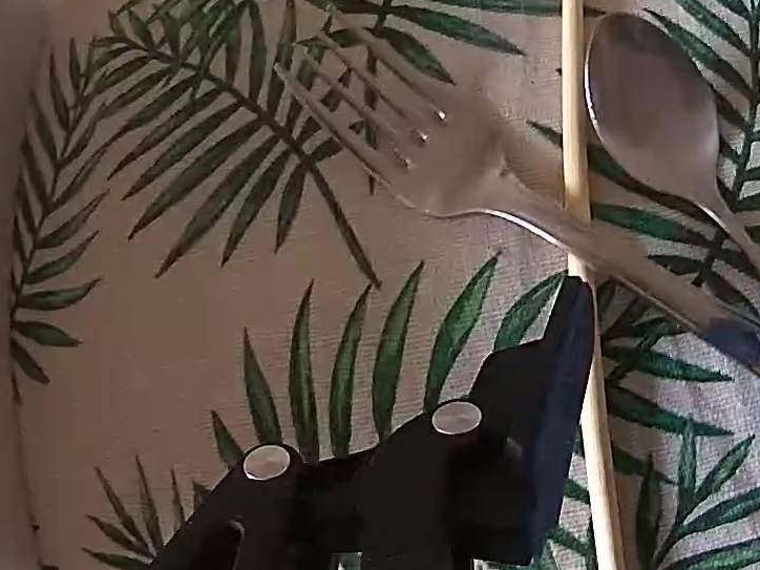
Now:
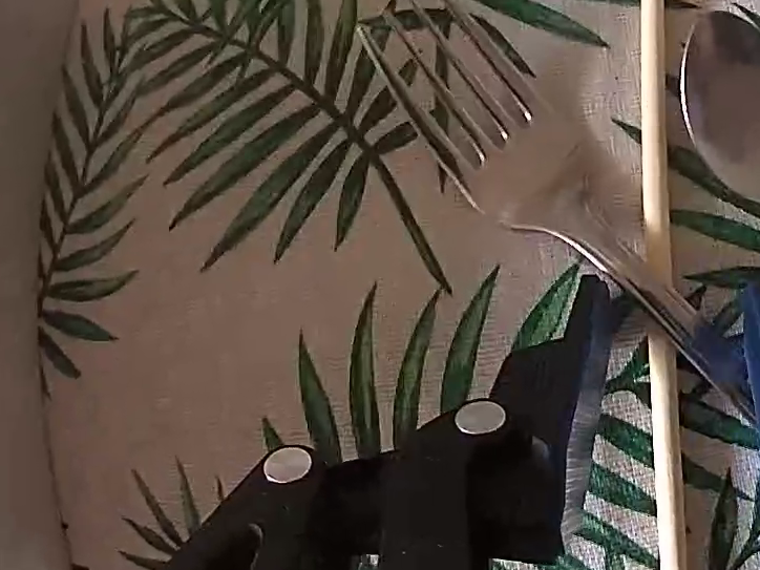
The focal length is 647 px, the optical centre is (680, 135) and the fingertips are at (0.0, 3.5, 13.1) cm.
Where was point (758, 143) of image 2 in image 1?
[663, 137]
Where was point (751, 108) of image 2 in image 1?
[652, 105]
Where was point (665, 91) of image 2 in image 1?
[581, 93]
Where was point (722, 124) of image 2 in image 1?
[625, 121]
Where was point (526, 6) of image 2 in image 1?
[448, 21]
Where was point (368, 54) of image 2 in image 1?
[306, 71]
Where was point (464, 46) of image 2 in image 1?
[391, 60]
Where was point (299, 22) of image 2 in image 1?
[244, 45]
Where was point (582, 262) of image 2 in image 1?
[502, 255]
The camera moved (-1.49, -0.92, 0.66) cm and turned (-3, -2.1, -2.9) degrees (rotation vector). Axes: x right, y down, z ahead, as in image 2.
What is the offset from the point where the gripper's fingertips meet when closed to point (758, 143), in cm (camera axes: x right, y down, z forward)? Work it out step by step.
Match in image 1: (663, 137)
Lens distortion: small
Without the rotation = (663, 137) rotated by (3, 2.1, 2.9) degrees = (687, 103)
Disparity in x = 687 - 758 = -71 px
Pixels from centre = 687 - 680 = 7 px
Depth = (focal length * move right - pixels from centre * move ahead) / disparity = (647 * (-1.49) - 7 * 0.66) / (-71) = (-964.03 - 4.62) / (-71) = -968.65 / (-71) = 13.6 cm
Right of the camera = (x - centre x) * depth / focal length = (758 - 680) * 13.6 / 647 = 1.6 cm
Down from the camera = (y - centre y) * depth / focal length = (143 - 135) * 13.6 / 647 = 0.2 cm
From the fingertips = (right, down, depth) - fingertips = (1.6, 0.2, 13.6) - (0.0, 3.5, 13.1) = (1.6, -3.3, 0.5) cm
Would the fingertips close on that exact spot? no
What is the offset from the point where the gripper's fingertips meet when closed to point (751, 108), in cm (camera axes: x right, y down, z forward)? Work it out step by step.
Match in image 1: (652, 105)
Lens distortion: small
Without the rotation = (652, 105) rotated by (3, 2.1, 2.9) degrees = (678, 70)
Disparity in x = 678 - 751 = -73 px
Pixels from centre = 678 - 680 = -2 px
Depth = (focal length * move right - pixels from centre * move ahead) / disparity = (647 * (-1.49) - (-2) * 0.66) / (-73) = (-964.03 - (-1.32)) / (-73) = -962.71 / (-73) = 13.2 cm
Right of the camera = (x - centre x) * depth / focal length = (751 - 680) * 13.2 / 647 = 1.4 cm
Down from the camera = (y - centre y) * depth / focal length = (108 - 135) * 13.2 / 647 = -0.6 cm
From the fingertips = (right, down, depth) - fingertips = (1.4, -0.6, 13.2) - (0.0, 3.5, 13.1) = (1.4, -4.1, 0.1) cm
Would the fingertips close on that exact spot? no
